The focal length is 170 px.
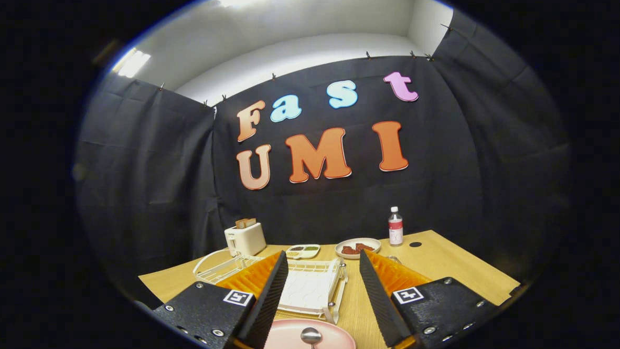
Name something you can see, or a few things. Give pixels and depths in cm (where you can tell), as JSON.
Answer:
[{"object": "spoon", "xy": [311, 337]}, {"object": "white dish rack", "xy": [309, 291], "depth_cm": 35.1}, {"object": "pink plate", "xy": [286, 346]}]

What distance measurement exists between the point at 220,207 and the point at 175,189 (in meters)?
0.368

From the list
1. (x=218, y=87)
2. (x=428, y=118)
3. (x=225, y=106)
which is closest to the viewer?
(x=428, y=118)

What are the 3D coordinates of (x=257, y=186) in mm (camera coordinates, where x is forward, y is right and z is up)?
(1012, -322, -82)

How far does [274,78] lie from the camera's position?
1.118 metres

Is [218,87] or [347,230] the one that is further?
[218,87]

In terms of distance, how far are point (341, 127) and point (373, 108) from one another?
223 millimetres

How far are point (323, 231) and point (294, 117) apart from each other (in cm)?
76.8

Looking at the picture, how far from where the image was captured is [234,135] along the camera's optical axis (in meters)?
1.143

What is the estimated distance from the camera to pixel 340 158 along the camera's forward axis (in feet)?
2.820

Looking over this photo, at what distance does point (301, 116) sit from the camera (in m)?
0.977

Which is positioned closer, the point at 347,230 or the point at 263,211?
the point at 347,230

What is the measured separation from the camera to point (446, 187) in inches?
26.07

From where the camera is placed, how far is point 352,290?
1.103 ft

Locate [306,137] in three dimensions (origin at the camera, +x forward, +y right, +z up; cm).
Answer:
(94.2, -2.4, 23.6)

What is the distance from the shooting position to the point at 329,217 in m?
0.844

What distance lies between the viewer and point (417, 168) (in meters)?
0.728

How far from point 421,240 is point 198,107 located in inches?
72.55
